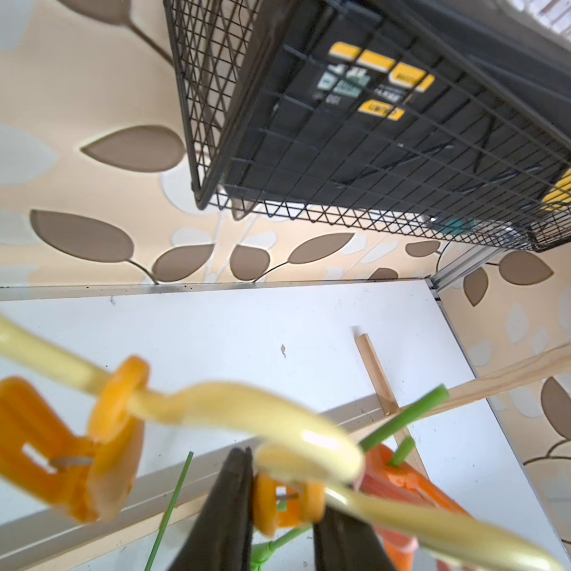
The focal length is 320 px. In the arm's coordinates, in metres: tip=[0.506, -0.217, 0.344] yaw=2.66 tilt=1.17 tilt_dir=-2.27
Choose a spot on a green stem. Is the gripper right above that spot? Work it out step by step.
Green stem: at (165, 518)
Going straight down, the gripper lands at: (143, 520)
Offset right in the image ≈ 0.021 m
Offset up in the image ≈ 0.002 m
Image right, in the arm's axes = (cos(yaw), sin(yaw)) = (cos(2.66), sin(2.66)) = (-0.886, 0.463)
Image up, in the arm's axes = (-sin(yaw), cos(yaw)) = (-0.463, -0.886)
Move = offset right * image right + offset up * image up = 0.021 * (-0.886, 0.463) + 0.002 * (-0.463, -0.886) = (-0.020, 0.008) m
Target = tip + move = (0.506, -0.217) + (-0.020, 0.008) = (0.486, -0.209) m
Distance to move = sqrt((-0.020)^2 + 0.008^2) = 0.022 m
Lined up (within 0.02 m)? 0.022 >= 0.02, so no
